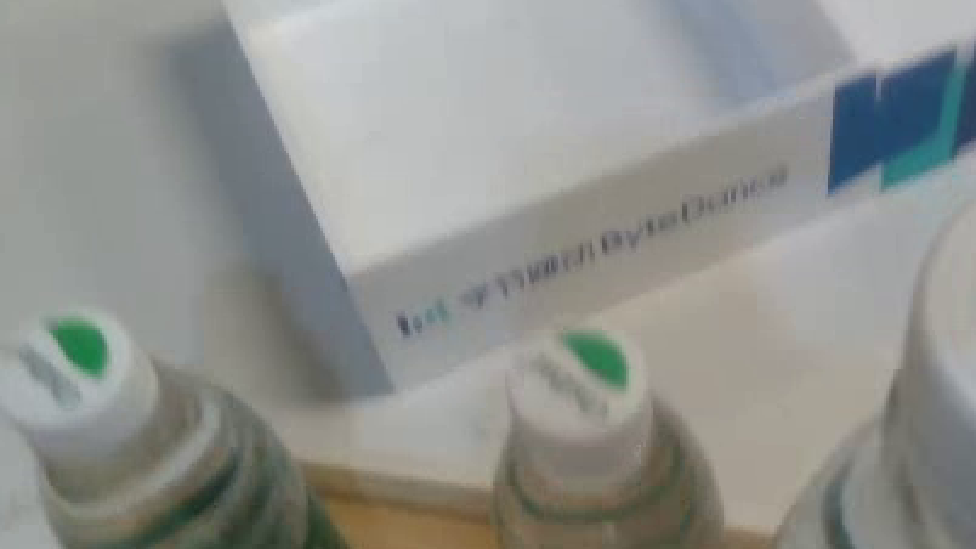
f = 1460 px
Which of the two, the box at (569, 61) or the bottle cap at (74, 377), is further from the camera? -> The box.
Let's figure out how wide the bottle cap at (74, 377) is. -> 3.1 centimetres.
